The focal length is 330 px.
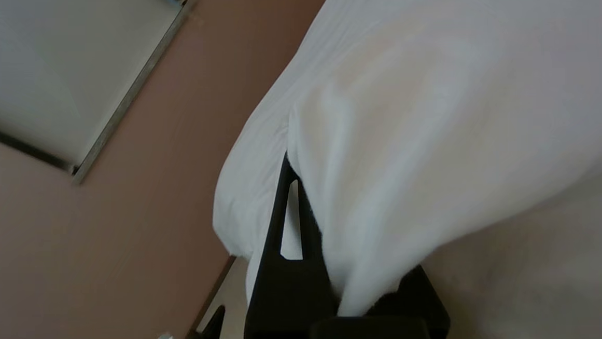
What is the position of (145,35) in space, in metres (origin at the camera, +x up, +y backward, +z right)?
(0.612, -1.515, -0.708)

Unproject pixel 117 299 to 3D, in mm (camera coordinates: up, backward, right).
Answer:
(-654, -1660, -926)

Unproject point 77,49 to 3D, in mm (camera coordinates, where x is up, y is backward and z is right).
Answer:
(508, -1406, -952)

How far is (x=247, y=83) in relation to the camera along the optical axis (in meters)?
1.80

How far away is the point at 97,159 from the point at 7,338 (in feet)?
2.90

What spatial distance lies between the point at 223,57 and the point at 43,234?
116.9 centimetres

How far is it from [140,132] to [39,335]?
1049 millimetres

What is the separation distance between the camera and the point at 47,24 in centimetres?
134.5

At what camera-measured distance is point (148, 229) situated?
5.467 ft

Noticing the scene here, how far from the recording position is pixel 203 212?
178.6 cm

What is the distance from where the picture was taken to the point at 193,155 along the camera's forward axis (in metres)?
1.71

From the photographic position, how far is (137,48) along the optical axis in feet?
4.95

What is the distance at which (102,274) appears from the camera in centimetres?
160.7

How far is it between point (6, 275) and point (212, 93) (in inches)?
48.04

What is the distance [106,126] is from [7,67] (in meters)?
0.40

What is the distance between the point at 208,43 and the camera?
165.8 cm

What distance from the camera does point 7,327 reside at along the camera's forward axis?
1459mm

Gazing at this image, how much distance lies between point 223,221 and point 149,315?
1.03 metres
